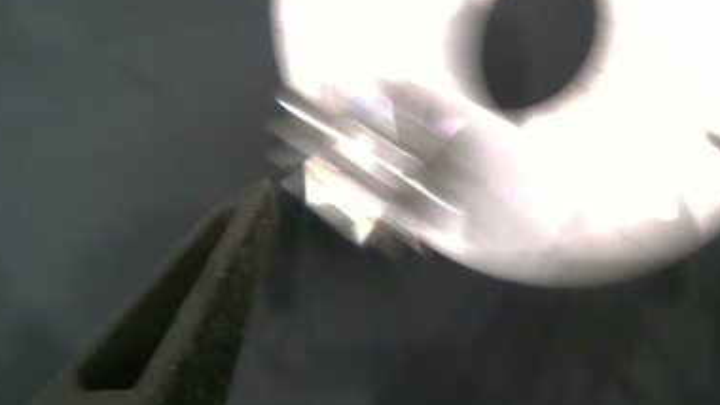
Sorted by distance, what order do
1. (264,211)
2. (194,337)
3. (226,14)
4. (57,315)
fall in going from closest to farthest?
(194,337)
(264,211)
(226,14)
(57,315)

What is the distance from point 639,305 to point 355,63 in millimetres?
118

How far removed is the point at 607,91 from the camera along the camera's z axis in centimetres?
17.2

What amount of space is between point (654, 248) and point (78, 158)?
0.601ft

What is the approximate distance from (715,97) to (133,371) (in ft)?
0.535

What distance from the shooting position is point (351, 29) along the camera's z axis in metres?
0.181

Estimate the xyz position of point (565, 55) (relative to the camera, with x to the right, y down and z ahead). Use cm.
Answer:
(6.1, -4.3, 17.6)

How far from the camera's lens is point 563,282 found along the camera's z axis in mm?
191

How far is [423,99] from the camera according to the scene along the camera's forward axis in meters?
0.181

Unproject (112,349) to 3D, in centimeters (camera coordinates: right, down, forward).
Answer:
(-3.2, 2.0, 8.8)

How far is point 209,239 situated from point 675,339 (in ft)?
0.518

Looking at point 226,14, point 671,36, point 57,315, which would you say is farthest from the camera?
point 57,315

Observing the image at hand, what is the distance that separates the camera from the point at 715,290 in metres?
0.184

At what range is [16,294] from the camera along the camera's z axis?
22.3 centimetres

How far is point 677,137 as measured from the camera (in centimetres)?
17.0

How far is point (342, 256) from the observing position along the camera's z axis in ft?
0.663

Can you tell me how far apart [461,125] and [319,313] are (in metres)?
0.078

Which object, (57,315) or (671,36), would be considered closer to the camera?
(671,36)

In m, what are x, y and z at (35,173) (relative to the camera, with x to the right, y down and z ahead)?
(-0.100, -0.009, 0.213)

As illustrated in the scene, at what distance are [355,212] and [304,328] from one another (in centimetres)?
5.9

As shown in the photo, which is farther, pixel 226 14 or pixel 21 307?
pixel 21 307

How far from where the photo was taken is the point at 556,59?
177 millimetres
